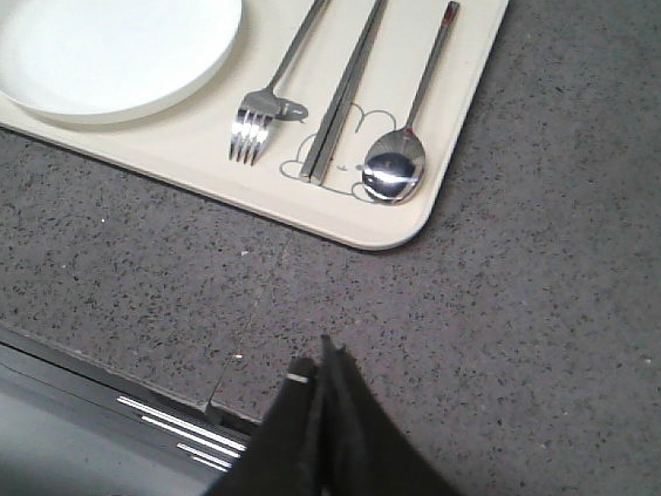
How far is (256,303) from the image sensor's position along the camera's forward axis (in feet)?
1.034

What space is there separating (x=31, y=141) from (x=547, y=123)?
333 millimetres

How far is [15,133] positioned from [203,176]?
0.432 ft

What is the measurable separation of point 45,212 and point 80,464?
2.908 ft

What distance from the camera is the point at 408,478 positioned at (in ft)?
0.238

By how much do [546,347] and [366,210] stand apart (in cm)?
12.3

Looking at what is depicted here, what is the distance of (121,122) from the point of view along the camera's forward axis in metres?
0.375

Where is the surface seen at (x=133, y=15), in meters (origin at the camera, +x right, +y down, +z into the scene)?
(-0.145, -0.170, 0.421)

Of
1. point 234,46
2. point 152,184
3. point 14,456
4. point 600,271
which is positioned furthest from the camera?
point 14,456

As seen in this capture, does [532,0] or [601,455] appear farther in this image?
[532,0]

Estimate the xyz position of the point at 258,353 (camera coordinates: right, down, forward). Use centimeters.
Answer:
(-3.8, 5.5, 30.1)

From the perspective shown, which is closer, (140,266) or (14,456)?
(140,266)

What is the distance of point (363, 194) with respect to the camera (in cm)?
34.9

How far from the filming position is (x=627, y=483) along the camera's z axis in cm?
27.2

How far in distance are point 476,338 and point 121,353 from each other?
0.610 ft

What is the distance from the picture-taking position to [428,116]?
378 millimetres

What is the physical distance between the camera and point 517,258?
1.078 feet

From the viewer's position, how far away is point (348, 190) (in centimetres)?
35.1

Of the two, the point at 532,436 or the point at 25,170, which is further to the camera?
the point at 25,170

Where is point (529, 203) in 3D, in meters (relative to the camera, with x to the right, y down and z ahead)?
(0.117, -0.026, 0.346)

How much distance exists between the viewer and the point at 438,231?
0.338 m

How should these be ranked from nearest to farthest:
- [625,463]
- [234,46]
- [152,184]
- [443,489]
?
[443,489] → [625,463] → [152,184] → [234,46]
